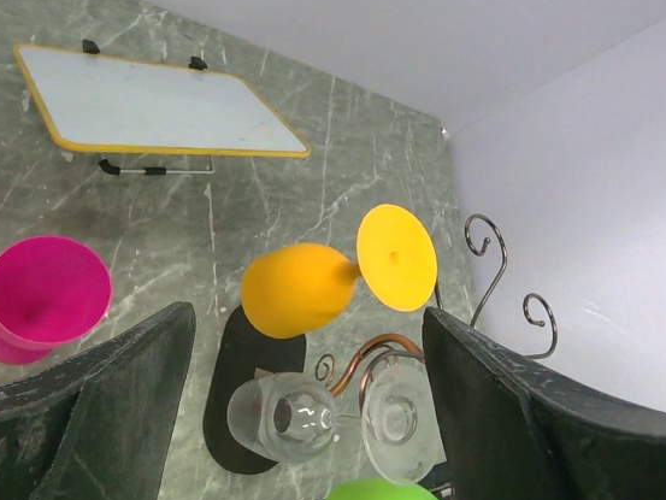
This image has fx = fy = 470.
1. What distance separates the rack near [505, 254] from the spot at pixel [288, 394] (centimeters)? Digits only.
76.9
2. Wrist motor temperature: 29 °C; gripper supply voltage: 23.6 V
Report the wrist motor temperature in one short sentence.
The wrist motor temperature is 29 °C.
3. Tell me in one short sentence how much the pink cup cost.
I can't tell the pink cup's price from a photo.
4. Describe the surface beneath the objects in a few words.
Grey, marble-patterned surface
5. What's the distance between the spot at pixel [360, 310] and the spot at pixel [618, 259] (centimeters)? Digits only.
47.0
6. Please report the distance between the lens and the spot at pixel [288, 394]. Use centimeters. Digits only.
35.2
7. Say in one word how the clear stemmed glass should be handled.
Gently
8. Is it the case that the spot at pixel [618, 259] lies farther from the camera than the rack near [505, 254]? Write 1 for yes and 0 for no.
0
